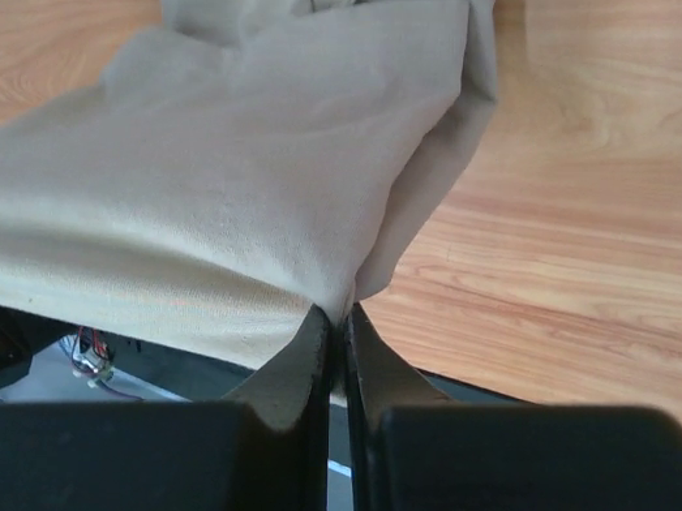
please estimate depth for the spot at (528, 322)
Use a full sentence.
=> From the lens, the spot at (528, 322) is about 28.8cm away.
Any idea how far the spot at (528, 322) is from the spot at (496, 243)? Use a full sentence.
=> Going straight from the spot at (528, 322) to the spot at (496, 243) covers 5.1cm.
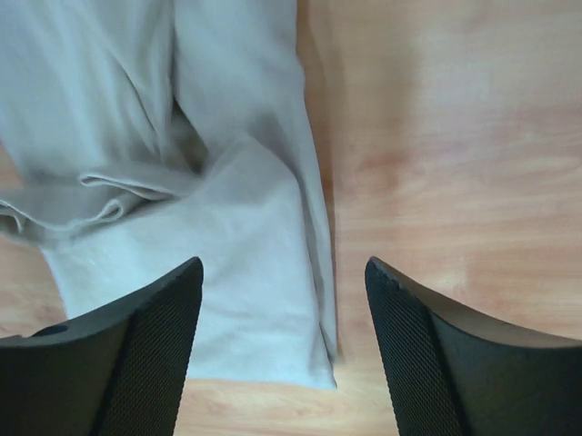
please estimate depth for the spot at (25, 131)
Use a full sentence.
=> From the lens, the spot at (25, 131) is about 22.7cm away.
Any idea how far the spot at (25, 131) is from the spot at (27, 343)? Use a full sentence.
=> Going straight from the spot at (25, 131) to the spot at (27, 343) covers 23.2cm.
